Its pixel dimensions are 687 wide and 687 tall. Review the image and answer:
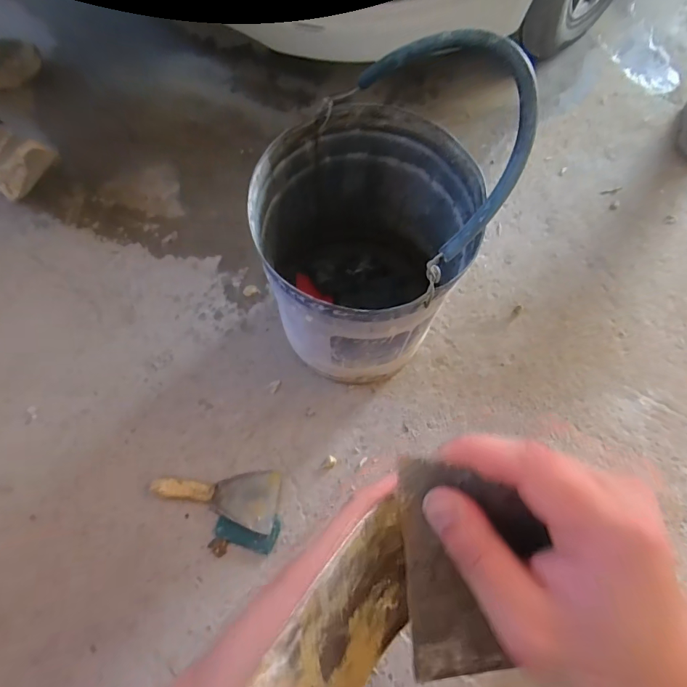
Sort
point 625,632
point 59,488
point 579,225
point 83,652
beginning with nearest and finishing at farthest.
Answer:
point 625,632 < point 83,652 < point 59,488 < point 579,225

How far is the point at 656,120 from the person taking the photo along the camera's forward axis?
1.02 metres

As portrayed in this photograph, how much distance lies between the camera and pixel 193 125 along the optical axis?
90.8 centimetres

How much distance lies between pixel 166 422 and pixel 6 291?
42.3cm

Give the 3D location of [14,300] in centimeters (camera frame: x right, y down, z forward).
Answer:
(-62.7, -8.2, 79.4)

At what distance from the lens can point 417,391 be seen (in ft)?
2.46

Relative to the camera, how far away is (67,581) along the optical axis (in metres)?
0.63

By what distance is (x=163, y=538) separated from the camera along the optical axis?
0.65 meters

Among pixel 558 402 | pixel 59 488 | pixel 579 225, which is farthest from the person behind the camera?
pixel 579 225

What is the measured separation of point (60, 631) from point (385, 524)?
69.2 centimetres

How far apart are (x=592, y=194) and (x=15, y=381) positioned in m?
1.24

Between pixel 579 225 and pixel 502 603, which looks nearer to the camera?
pixel 502 603

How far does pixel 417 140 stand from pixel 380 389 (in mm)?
409

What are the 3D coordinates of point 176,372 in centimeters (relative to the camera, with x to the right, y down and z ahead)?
(-29.9, 5.2, 74.7)

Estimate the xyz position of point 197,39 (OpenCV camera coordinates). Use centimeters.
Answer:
(-36.7, -76.6, 104.8)

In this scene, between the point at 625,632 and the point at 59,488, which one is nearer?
the point at 625,632

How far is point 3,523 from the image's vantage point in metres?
0.65

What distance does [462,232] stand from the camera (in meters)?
0.39

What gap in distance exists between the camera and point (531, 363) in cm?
78.5

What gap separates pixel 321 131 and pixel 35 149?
538mm

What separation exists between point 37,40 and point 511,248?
4.201 feet

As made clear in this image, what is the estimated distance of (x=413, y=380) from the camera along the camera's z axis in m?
0.76
